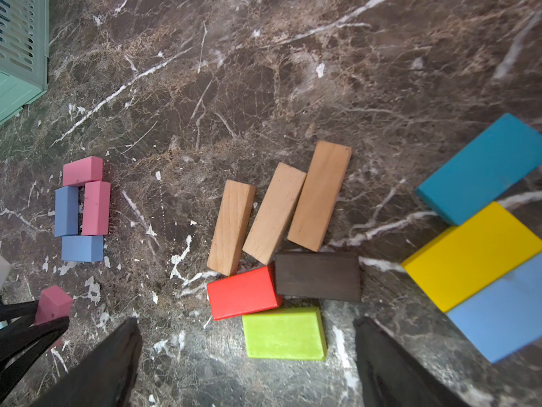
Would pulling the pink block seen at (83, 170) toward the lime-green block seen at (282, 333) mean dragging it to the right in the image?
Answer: Yes.
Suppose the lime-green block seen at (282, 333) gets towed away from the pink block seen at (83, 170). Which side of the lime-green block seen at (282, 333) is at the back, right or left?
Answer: Left.
